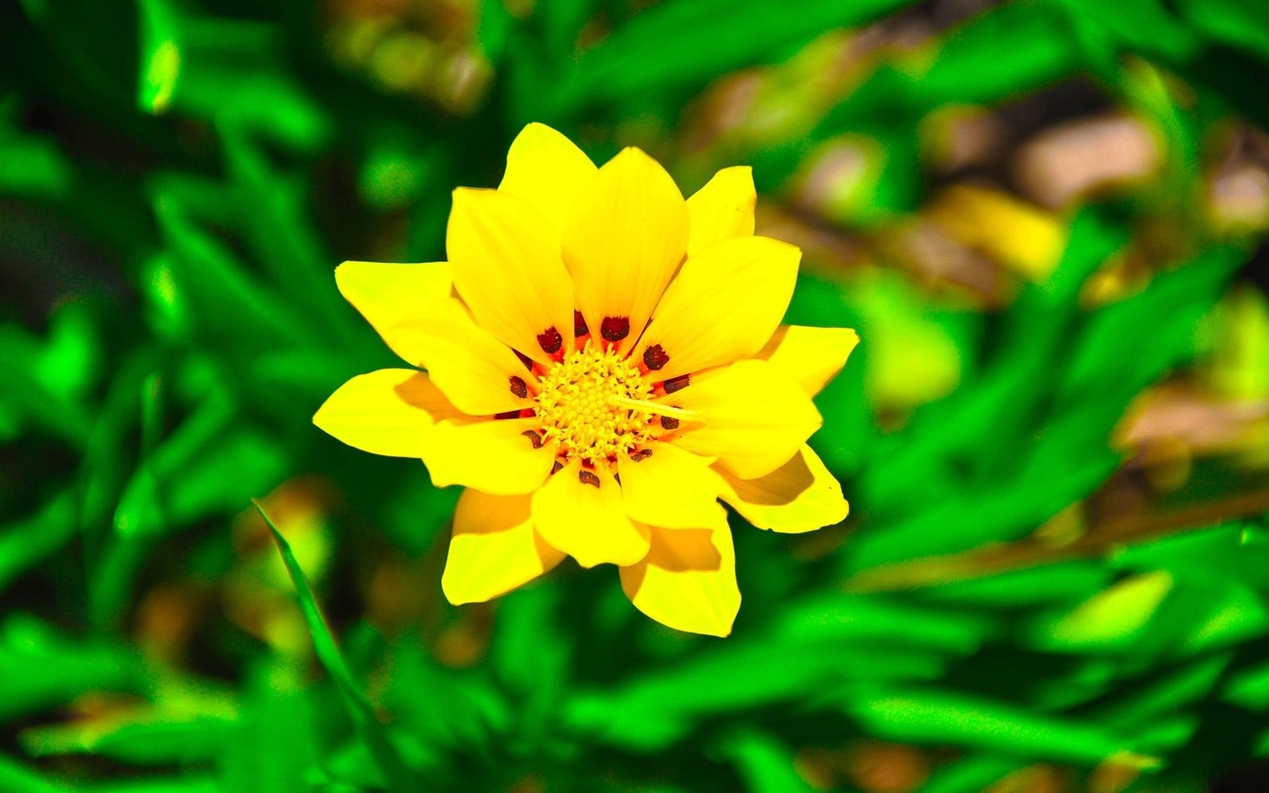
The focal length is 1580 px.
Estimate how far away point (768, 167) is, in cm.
32.1
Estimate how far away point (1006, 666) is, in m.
0.278
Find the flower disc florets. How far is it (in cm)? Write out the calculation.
Location: (594, 406)
Opposite edges: (566, 354), (619, 454)
Apparent size = sqrt((619 - 566)^2 + (454 - 354)^2) = 113 px
Physical size: about 1.6 cm
Distance = focal length * physical size / apparent size = 1580 * 1.6 / 113 = 22.4 cm
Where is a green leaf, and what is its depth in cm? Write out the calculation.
Location: (983, 726)
Opposite edges: (843, 703), (1127, 746)
Apparent size = sqrt((1127 - 843)^2 + (746 - 703)^2) = 287 px
Physical size: about 4.9 cm
Distance = focal length * physical size / apparent size = 1580 * 4.9 / 287 = 27.0 cm
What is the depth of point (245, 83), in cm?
31.7
